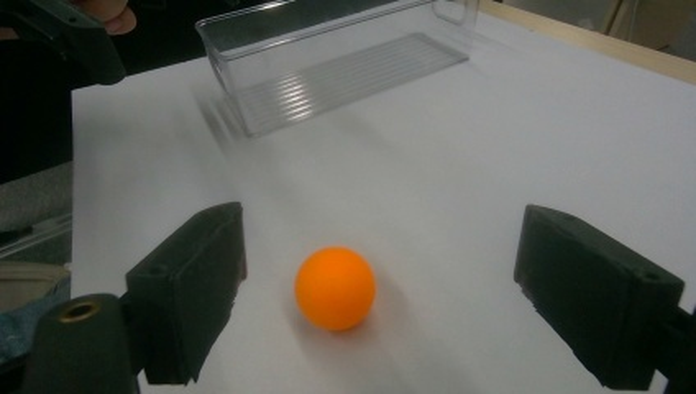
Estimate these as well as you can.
Prompt: Width of the ball please. Reply in plain English.
Response: To fit around the ball, the fingers should spread 38 mm.

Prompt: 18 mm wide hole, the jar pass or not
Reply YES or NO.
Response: I can't tell, because I don't see any jar.

